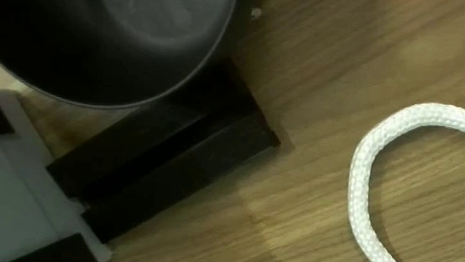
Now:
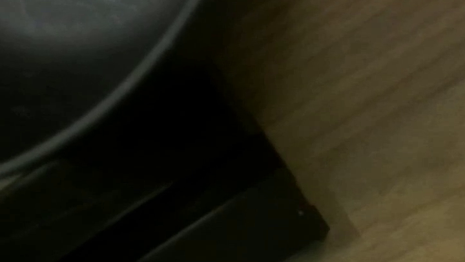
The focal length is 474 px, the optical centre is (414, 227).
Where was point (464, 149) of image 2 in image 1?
[347, 108]
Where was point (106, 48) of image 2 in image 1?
[181, 49]
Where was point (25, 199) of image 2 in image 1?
[142, 116]
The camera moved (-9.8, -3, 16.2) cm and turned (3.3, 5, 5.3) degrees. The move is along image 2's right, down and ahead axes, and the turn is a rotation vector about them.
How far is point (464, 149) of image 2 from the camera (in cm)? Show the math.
Same point in image 1: (347, 108)
Lens distortion: small
Corrected for the turn = (347, 108) rotated by (-3.3, -5, -5.3) degrees = (296, 143)
Parallax in x = 296 - 464 = -168 px
Pixels from centre = 296 - 414 = -118 px
Depth = (focal length · move right - pixels from centre · move ahead) / parallax = (474 · (-9.8) - (-118) · 16.2) / (-168) = (-4645.2 - (-1911.6)) / (-168) = -2733.6 / (-168) = 16.3 cm
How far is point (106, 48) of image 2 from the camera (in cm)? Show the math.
Same point in image 1: (181, 49)
Lens distortion: small
Corrected for the turn = (181, 49) rotated by (-3.3, -5, -5.3) degrees = (117, 96)
Parallax in y = 96 - 48 = 48 px
Pixels from centre = 96 - 227 = -131 px
Depth = (focal length · move down - pixels from centre · move ahead) / parallax = (474 · (-3) - (-131) · 16.2) / 48 = (-1422 - (-2122.2)) / 48 = 700.2 / 48 = 14.6 cm
